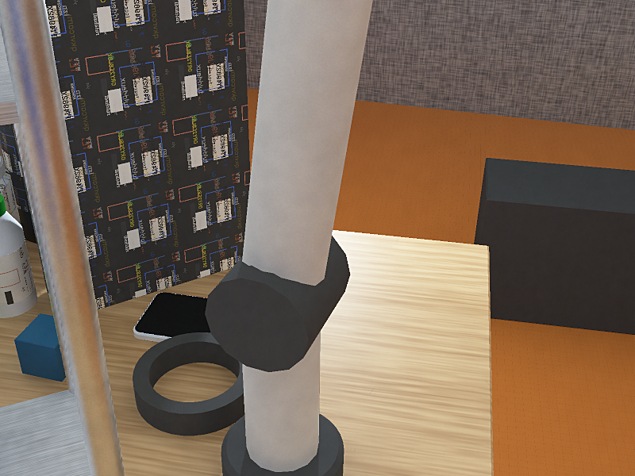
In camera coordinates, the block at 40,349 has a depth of 25.9 inches.
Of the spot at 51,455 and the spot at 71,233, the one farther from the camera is the spot at 51,455.
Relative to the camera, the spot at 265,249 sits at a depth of 17.7 inches.
